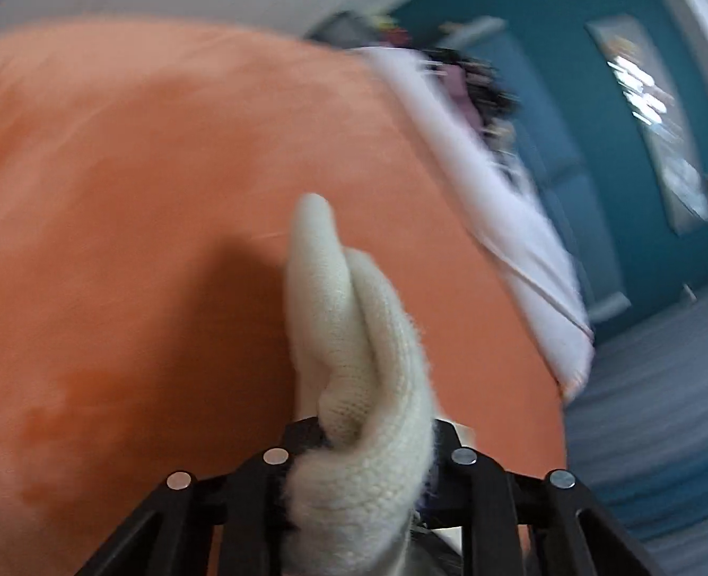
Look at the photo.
Order point x=200, y=162 and point x=237, y=79 by distance to the camera: which is closest?
point x=200, y=162
Find the distance between point x=617, y=260 and the camera. (Unit: centimetres) Digits only.
164
For this image, determine the depth of point x=532, y=88. (Unit: centimetres) Digits only.
134
